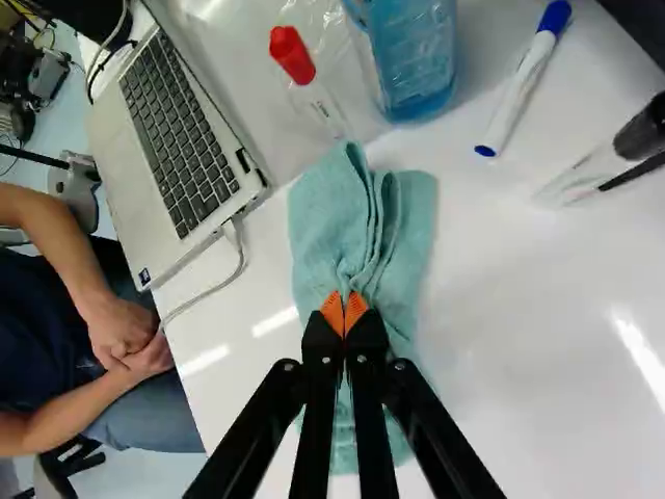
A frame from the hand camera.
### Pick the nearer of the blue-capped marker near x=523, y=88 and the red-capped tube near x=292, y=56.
red-capped tube

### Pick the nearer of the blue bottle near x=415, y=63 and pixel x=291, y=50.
pixel x=291, y=50

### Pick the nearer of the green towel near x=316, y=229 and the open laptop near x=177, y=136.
green towel

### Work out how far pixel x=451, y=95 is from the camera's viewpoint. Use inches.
7.8

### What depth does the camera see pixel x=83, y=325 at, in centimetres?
54.0

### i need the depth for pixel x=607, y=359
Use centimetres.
16.6

